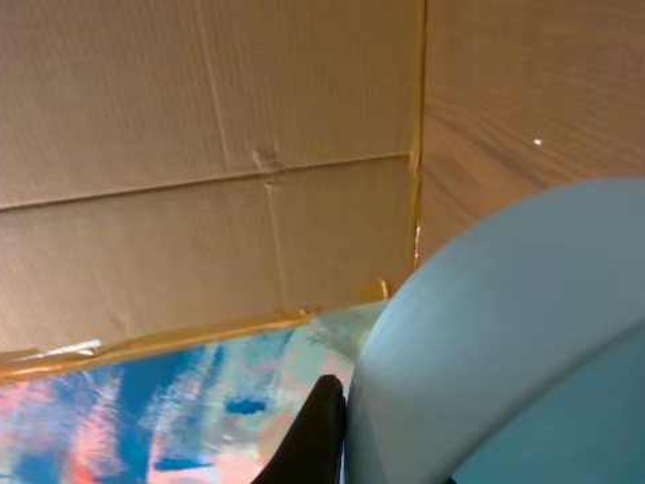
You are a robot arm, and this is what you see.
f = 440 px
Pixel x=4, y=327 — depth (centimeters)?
51.9 centimeters.
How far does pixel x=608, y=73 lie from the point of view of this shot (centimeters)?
22.0 centimeters.
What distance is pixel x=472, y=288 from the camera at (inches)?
2.7 inches.
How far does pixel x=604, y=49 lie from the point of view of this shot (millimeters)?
219 millimeters.
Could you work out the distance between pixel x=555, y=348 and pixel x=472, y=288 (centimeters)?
1.9 centimeters.
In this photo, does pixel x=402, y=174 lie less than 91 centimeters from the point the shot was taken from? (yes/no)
Yes.
